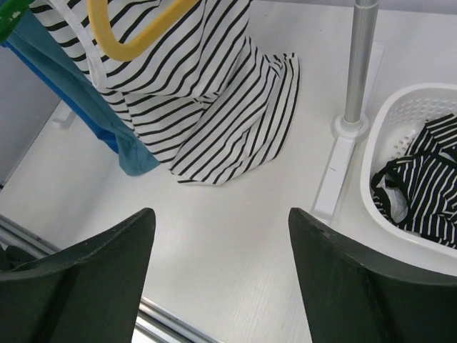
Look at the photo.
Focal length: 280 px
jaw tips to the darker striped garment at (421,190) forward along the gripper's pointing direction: 16 centimeters.
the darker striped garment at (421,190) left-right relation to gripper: Right.
